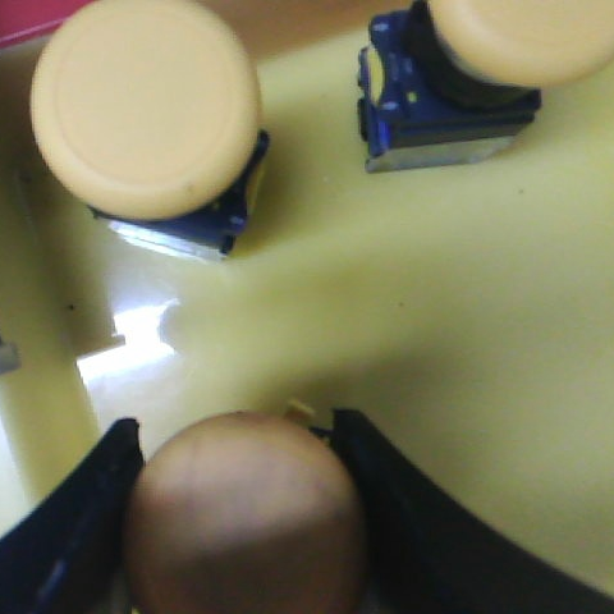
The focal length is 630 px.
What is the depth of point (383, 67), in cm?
14.4
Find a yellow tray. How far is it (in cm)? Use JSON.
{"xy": [462, 303], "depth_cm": 17.9}
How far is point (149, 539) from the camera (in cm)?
8.8
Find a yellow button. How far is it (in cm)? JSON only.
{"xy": [147, 88], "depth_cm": 10.4}
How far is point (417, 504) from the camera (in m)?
0.08
